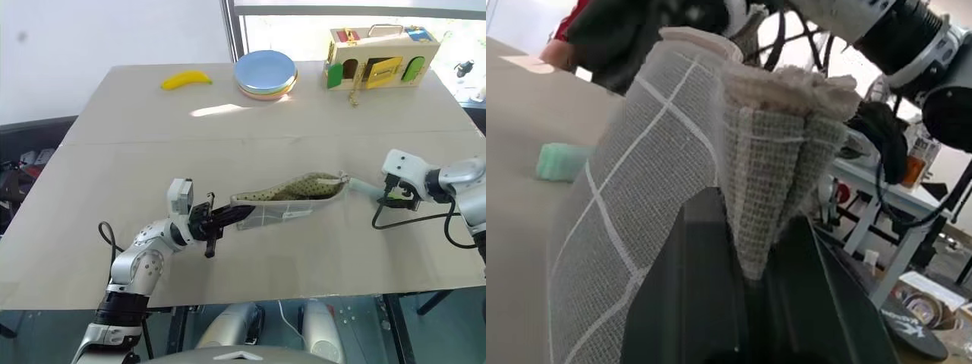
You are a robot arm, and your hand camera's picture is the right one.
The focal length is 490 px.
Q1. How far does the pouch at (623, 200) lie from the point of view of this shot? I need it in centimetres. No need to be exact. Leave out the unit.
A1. 14

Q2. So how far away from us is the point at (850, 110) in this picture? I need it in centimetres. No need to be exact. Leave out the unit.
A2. 7

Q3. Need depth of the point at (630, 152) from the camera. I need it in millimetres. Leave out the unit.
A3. 150

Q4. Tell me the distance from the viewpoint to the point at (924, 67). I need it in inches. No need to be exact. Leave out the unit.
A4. 15

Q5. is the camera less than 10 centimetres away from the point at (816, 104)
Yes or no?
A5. Yes.

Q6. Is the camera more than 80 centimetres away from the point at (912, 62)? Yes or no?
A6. No.

